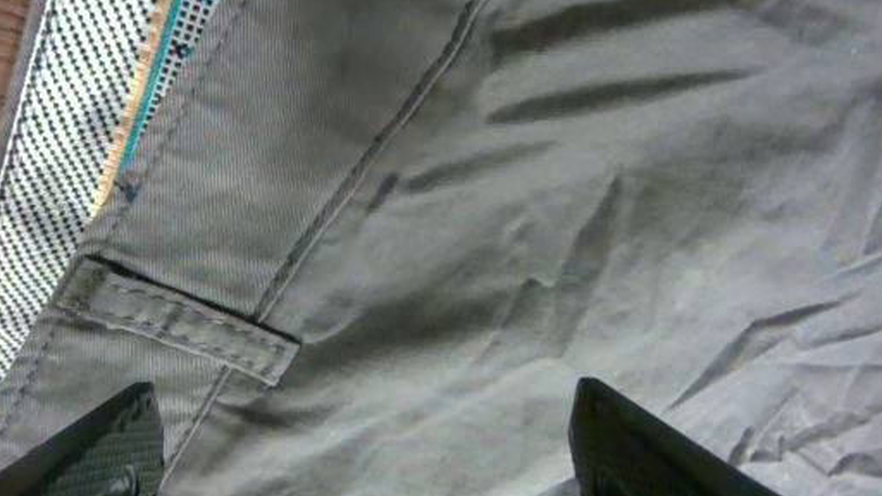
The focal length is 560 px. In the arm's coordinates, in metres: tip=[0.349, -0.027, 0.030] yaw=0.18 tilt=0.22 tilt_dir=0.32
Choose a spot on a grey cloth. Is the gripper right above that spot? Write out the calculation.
Grey cloth: pixel (524, 167)
Spot straight below the gripper: (328, 282)
Offset right in the picture ≈ 0.048 m
Offset up in the picture ≈ 0.025 m
Picture right, in the arm's axes = (cos(yaw), sin(yaw)) = (cos(0.18), sin(0.18)) = (0.984, 0.179)
Picture up, in the arm's axes = (-sin(yaw), cos(yaw)) = (-0.179, 0.984)
Move = offset right · picture right + offset up · picture up = 0.048 · (0.984, 0.179) + 0.025 · (-0.179, 0.984) = (0.043, 0.033) m
New position = tip + move = (0.349, -0.027) + (0.043, 0.033) = (0.392, 0.006) m
Distance to move = √(0.043² + 0.033²) = 0.054 m
Lined up (within 0.02 m)? 0.054 ≥ 0.02, so no
